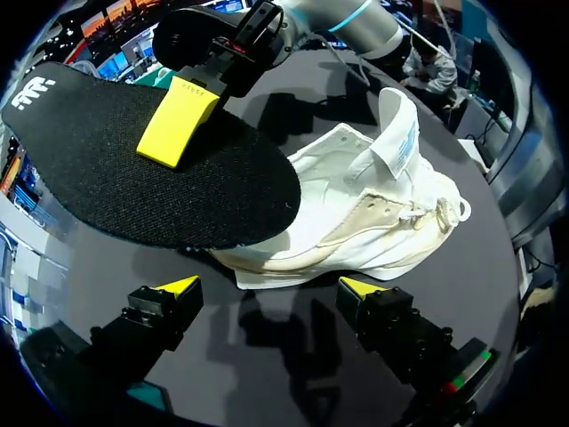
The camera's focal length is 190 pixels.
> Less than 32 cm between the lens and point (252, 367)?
yes
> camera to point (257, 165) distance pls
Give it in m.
Around 0.10 m.
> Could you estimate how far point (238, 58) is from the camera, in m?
Around 0.09 m.
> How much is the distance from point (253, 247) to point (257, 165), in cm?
Roughly 5 cm in a straight line.
